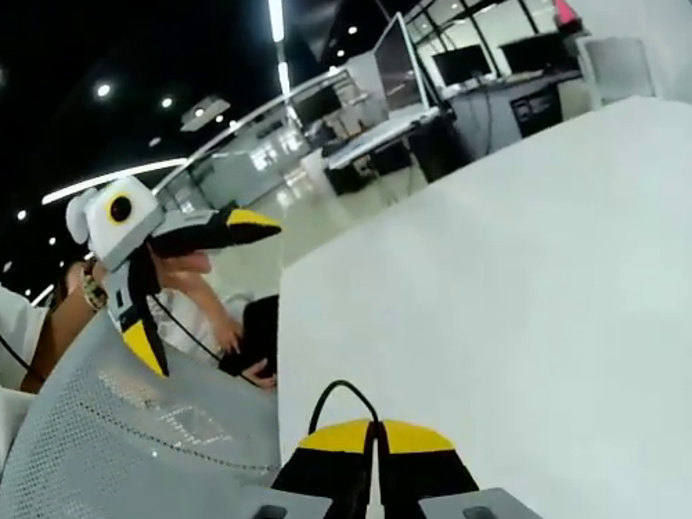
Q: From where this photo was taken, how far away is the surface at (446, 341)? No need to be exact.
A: Depth: 8 in.
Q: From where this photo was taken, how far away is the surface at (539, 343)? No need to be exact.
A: Depth: 6 in.
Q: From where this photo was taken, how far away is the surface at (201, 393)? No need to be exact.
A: Depth: 8 in.
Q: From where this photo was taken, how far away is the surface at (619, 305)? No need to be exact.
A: Depth: 5 in.
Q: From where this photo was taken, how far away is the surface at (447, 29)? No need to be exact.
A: Depth: 124 in.
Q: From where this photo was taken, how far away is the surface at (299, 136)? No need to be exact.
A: Depth: 196 in.
